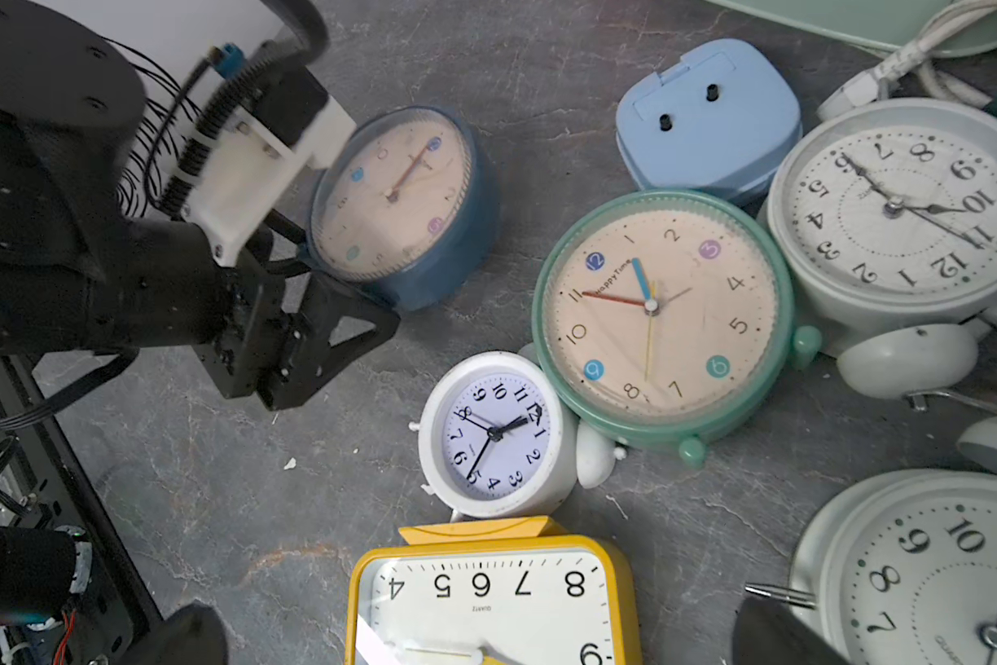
To aim at the blue alarm clock seen at [708, 121], where should the TCP go, across and up or down, in mm? Leave out the unit. Use signs: + is right and down.
+130, -42

how far do the fingers have to go forward to get to the blue alarm clock seen at [708, 121]
In mm, please. Leave out the unit.
265

